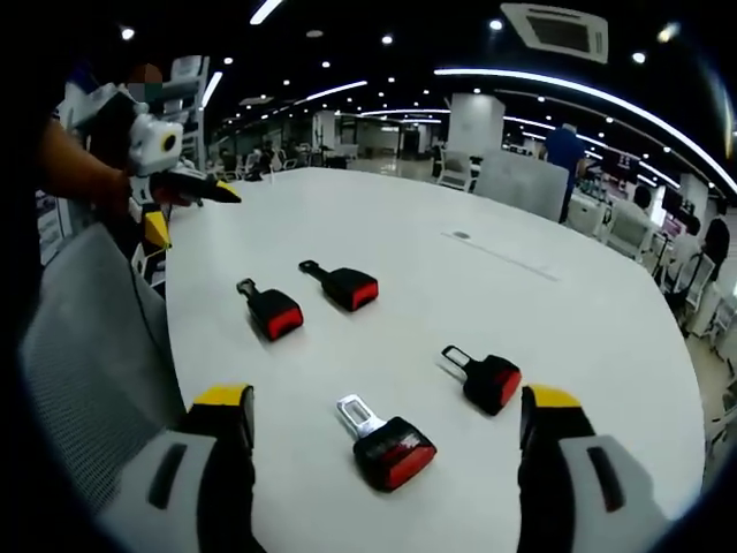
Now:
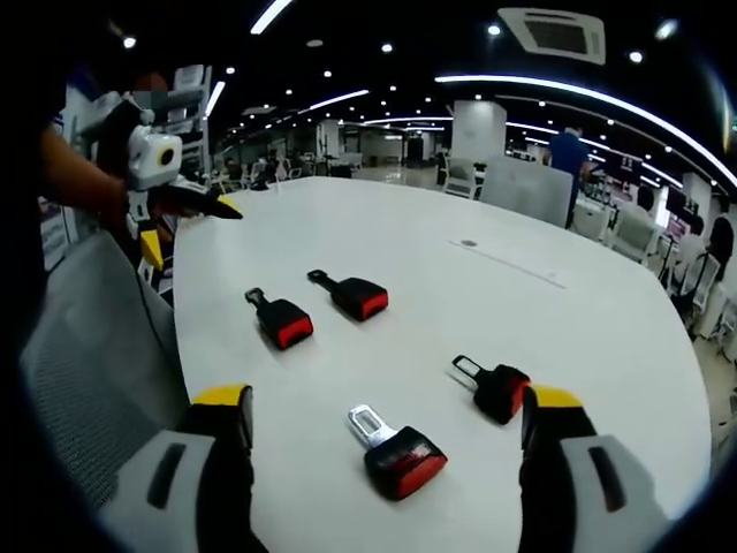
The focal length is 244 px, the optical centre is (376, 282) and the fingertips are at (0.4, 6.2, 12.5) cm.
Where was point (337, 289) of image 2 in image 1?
[329, 279]
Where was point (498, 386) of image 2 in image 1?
[488, 377]
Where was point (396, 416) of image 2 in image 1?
[384, 406]
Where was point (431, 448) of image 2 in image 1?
[420, 439]
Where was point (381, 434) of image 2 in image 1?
[370, 425]
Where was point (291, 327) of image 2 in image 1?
[282, 318]
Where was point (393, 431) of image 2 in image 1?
[382, 421]
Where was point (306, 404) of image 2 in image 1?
[296, 395]
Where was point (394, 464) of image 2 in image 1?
[383, 455]
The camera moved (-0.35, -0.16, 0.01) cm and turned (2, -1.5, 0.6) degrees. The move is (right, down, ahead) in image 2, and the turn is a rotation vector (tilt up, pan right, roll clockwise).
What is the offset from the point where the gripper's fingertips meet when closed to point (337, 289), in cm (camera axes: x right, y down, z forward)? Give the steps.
Match in image 1: (329, 279)
Lens distortion: small
With the camera's turn undone = (329, 279) rotated by (-2, 1.5, -0.6) degrees = (336, 288)
Parallax in x = 336 - 337 = -1 px, too small to triangulate
Depth by eye ≈ 32.3 cm
Right of the camera = (x - centre x) · depth / focal length = (337 - 376) · 32.3 / 244 = -5.2 cm
Down from the camera = (y - centre y) · depth / focal length = (289 - 282) · 32.3 / 244 = 0.9 cm
From the fingertips = (right, down, depth) - fingertips = (-5.2, 0.9, 32.3) - (0.4, 6.2, 12.5) = (-5.6, -5.3, 19.8) cm
Between the fingers? no
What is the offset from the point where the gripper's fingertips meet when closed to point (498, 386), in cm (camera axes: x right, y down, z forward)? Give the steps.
Match in image 1: (488, 377)
Lens distortion: too large to triangulate
Depth by eye ≈ 18.4 cm
Right of the camera ≈ 10.9 cm
Down from the camera ≈ 9.3 cm
From the fingertips = (right, down, depth) - fingertips = (10.9, 9.3, 18.4) - (0.4, 6.2, 12.5) = (10.5, 3.1, 5.9) cm
Between the fingers? no
